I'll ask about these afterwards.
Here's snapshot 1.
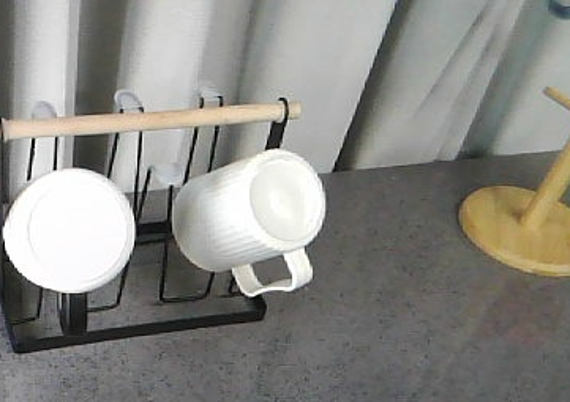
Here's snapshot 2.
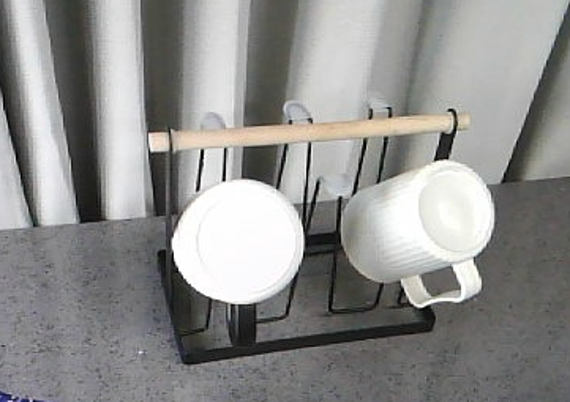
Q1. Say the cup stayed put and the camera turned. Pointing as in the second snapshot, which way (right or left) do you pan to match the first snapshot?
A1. Right

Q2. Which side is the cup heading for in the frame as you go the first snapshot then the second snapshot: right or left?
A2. Right

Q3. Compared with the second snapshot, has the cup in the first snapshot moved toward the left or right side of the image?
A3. Left

